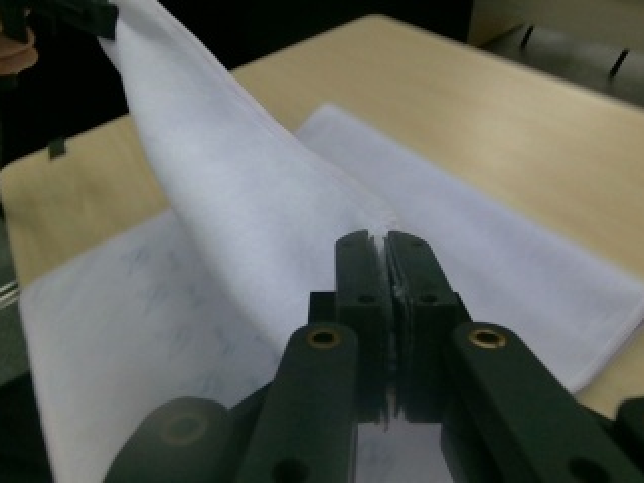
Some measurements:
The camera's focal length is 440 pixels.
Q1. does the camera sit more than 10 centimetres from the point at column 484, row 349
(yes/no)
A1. no

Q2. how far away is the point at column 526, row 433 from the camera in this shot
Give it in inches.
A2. 1.9 inches

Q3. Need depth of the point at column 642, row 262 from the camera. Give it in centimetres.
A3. 32.0 centimetres

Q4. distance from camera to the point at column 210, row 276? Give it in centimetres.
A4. 37.7 centimetres

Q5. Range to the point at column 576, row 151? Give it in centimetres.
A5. 41.7 centimetres

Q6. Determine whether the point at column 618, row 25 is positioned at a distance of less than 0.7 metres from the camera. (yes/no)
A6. no

